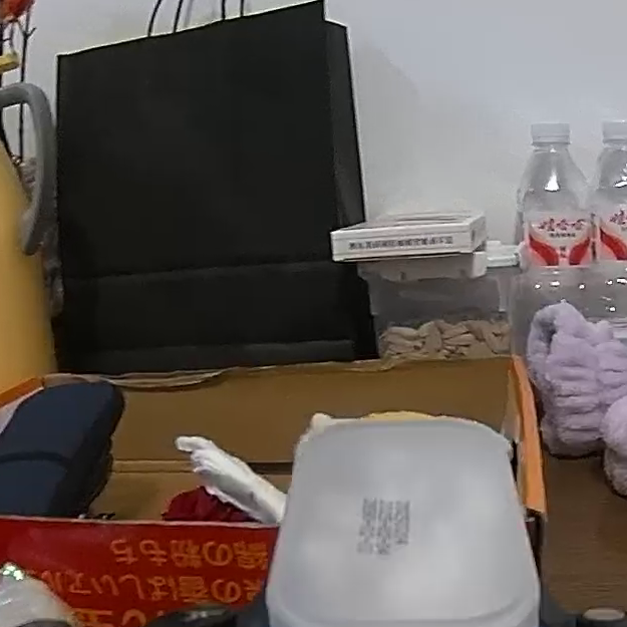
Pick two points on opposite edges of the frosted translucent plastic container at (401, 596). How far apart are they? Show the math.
True size ~ 3.7 cm
Edges: (267, 600), (538, 600)
Size in the image = 538 - 267 = 271 px
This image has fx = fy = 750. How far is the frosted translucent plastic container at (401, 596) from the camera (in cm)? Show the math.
Depth = focal length * true size / size in the image = 750 * 3.7 / 271 = 10.2 cm
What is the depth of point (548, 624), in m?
0.106
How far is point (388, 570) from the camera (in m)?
0.100
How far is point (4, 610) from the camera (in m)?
0.219
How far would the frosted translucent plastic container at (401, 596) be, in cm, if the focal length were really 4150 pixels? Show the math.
Depth = focal length * true size / size in the image = 4150 * 3.7 / 271 = 56.7 cm
